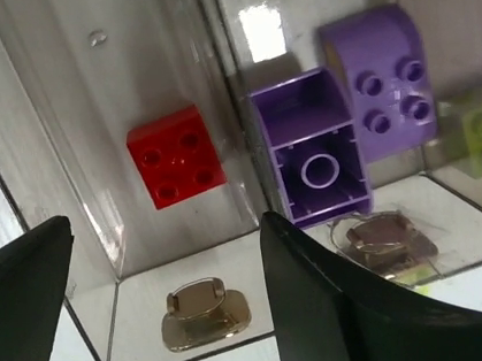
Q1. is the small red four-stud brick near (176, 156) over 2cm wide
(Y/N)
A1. Y

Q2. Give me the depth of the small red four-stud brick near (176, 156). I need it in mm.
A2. 183mm

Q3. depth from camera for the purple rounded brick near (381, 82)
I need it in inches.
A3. 6.8in

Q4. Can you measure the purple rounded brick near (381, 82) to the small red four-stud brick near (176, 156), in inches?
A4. 3.3in

